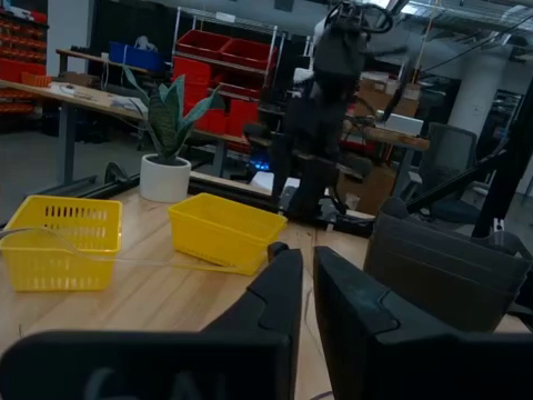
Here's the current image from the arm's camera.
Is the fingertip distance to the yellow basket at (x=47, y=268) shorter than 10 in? No.
